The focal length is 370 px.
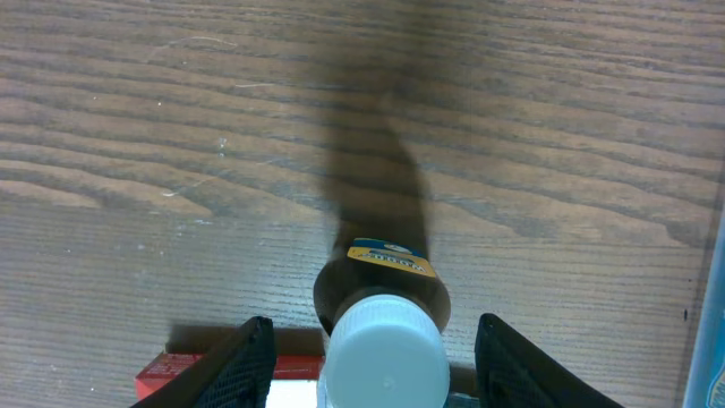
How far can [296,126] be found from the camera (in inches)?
7.51

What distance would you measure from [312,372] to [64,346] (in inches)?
5.58

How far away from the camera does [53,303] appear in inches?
7.81

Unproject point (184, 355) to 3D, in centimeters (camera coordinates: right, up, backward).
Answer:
(-9.7, -8.0, -19.5)

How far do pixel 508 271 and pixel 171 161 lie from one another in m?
0.19

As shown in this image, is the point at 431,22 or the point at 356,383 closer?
the point at 356,383

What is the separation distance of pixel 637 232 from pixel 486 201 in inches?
3.21

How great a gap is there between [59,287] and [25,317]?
1.02 inches

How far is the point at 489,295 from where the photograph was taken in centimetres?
19.5

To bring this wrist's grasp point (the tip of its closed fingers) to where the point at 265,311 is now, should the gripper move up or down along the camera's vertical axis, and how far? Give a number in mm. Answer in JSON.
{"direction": "down", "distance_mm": 23}

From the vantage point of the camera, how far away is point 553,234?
192mm

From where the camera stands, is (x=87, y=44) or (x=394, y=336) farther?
(x=87, y=44)

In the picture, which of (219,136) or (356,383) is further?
(219,136)

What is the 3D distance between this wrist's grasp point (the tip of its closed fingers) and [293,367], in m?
0.10

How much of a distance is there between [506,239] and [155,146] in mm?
191

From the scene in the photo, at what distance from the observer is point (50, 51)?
0.19m

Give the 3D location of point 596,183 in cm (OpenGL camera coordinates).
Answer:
(12.0, 1.1, -19.0)

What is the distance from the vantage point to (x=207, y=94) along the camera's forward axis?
0.19m

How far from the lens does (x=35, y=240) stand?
0.644ft

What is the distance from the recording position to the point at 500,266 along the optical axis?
0.19 meters

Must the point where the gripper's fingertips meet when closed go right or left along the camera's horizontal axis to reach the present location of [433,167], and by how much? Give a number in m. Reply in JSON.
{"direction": "right", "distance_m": 0.036}

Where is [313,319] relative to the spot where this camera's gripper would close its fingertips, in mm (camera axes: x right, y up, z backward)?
(-27, -27, -102)

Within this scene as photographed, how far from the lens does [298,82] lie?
18.9 centimetres

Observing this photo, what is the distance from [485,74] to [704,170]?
0.12m

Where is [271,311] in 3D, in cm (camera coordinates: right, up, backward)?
(-5.1, -5.7, -19.7)
